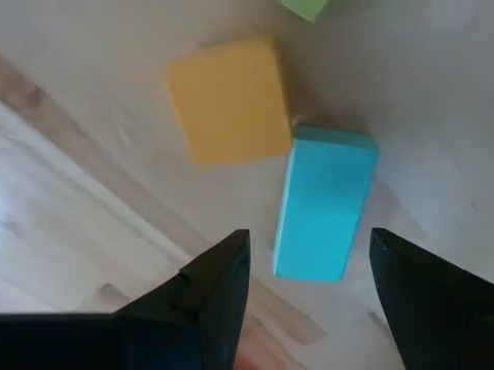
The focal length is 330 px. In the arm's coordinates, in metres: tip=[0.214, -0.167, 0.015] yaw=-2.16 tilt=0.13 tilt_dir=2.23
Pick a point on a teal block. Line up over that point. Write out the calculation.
Teal block: pixel (323, 207)
Going straight down, the gripper lands at: (313, 219)
Error right in the picture ≈ 0.003 m
Error up in the picture ≈ 0.006 m
Picture right, in the arm's axes = (cos(yaw), sin(yaw)) = (cos(-2.16), sin(-2.16)) = (-0.556, -0.831)
Picture up, in the arm's axes = (-sin(yaw), cos(yaw)) = (0.831, -0.556)
Move = error right × picture right + error up × picture up = 0.003 × (-0.556, -0.831) + 0.006 × (0.831, -0.556) = (0.003, -0.006) m
New position = tip + move = (0.214, -0.167) + (0.003, -0.006) = (0.217, -0.173) m
Length of the move = √(0.003² + (-0.006)²) = 0.007 m
Lined up already (within 0.02 m)? 0.007 < 0.02, so yes
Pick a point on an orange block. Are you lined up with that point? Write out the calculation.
Orange block: pixel (232, 98)
Going straight down, the gripper lands at: (313, 219)
Error right in the picture ≈ -0.024 m
Error up in the picture ≈ 0.048 m
Picture right, in the arm's axes = (cos(yaw), sin(yaw)) = (cos(-2.16), sin(-2.16)) = (-0.556, -0.831)
Picture up, in the arm's axes = (-sin(yaw), cos(yaw)) = (0.831, -0.556)
Move = error right × picture right + error up × picture up = -0.024 × (-0.556, -0.831) + 0.048 × (0.831, -0.556) = (0.053, -0.007) m
New position = tip + move = (0.214, -0.167) + (0.053, -0.007) = (0.267, -0.174) m
Length of the move = √(0.053² + (-0.007)²) = 0.053 m
Lined up (within 0.02 m)? 0.053 ≥ 0.02, so no
